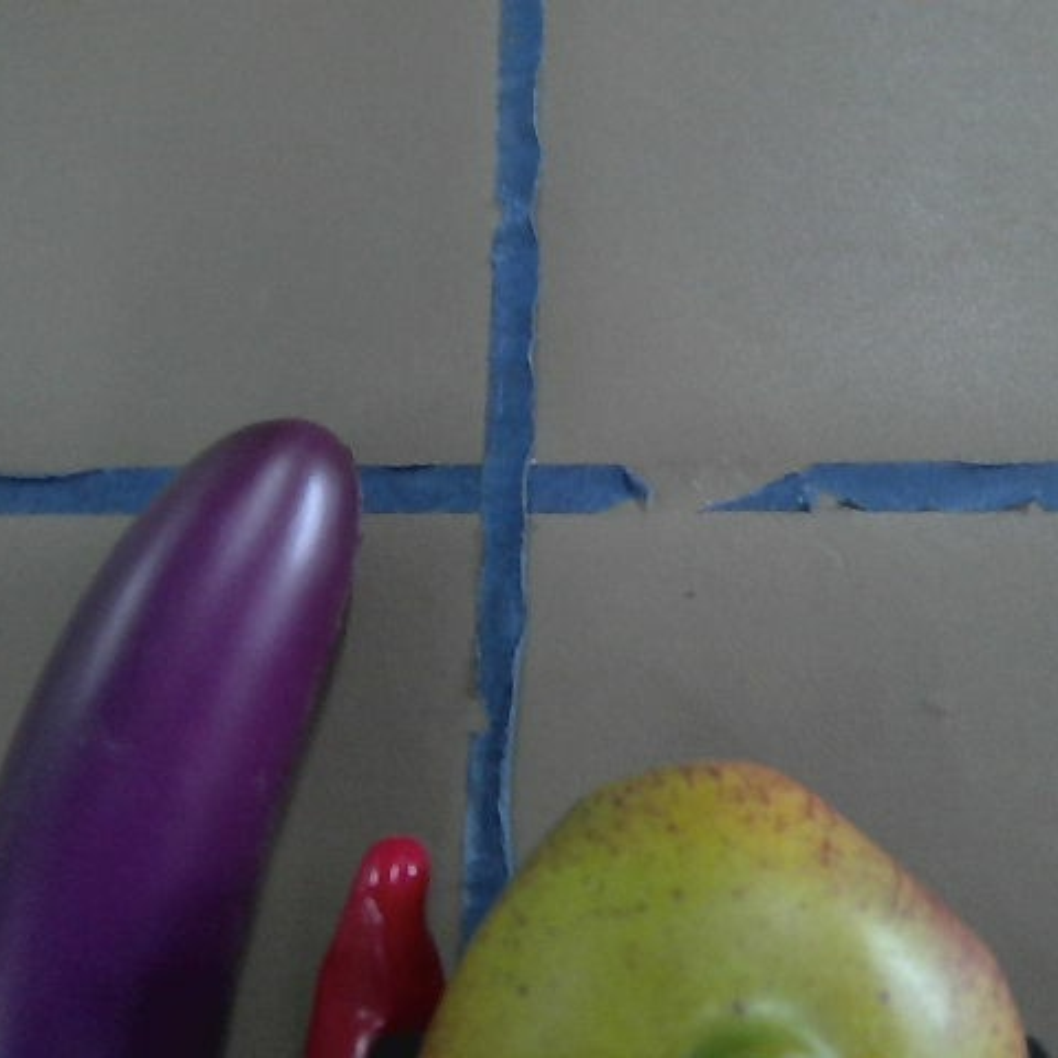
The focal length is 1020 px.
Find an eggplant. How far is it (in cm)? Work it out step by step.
Pixel: (139, 792)
Endpoints: (26, 712), (286, 787)
Span in pixels = √((286 − 26)² + (787 − 712)²) = 271 px
Actual span ≈ 4.3 cm
Distance = focal length × actual span ÷ span in pixels = 1020 × 4.3 ÷ 271 = 16.2 cm
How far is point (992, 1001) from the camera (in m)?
0.120
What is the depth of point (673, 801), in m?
0.126
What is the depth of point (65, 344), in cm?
21.9
